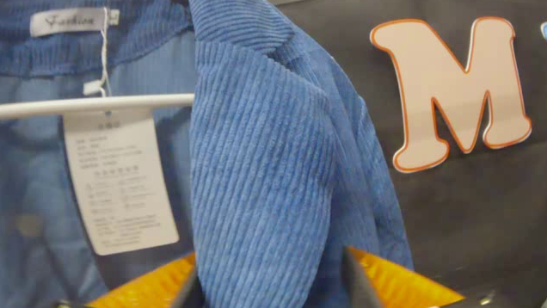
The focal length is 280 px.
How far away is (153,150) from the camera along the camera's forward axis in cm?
12.3

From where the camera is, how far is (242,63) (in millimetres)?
113

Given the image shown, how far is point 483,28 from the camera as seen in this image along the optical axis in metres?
0.392

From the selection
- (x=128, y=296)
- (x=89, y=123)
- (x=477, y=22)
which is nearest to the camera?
(x=128, y=296)

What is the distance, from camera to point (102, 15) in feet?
0.361

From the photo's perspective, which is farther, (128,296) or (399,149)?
(399,149)

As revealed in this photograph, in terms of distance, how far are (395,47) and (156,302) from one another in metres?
0.512

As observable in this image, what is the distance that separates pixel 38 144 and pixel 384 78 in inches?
19.10

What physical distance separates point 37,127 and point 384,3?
1.845ft

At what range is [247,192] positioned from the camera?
0.108m

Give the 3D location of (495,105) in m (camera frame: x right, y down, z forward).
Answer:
(0.441, -0.101, 0.407)

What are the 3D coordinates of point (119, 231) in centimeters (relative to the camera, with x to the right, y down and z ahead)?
(-7.4, 4.4, 11.4)

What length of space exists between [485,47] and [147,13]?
1.937 ft

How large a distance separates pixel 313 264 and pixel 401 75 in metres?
0.436

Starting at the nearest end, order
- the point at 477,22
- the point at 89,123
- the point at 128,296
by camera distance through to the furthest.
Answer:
the point at 128,296
the point at 89,123
the point at 477,22

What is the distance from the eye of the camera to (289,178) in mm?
112

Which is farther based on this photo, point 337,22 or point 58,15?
point 337,22

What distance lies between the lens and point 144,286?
0.303 ft

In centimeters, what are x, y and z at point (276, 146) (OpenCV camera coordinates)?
(0.1, -0.3, 11.1)

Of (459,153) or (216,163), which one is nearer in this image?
(216,163)

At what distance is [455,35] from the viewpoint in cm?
40.5

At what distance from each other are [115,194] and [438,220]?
51.9 centimetres

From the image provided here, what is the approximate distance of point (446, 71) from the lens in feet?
1.355
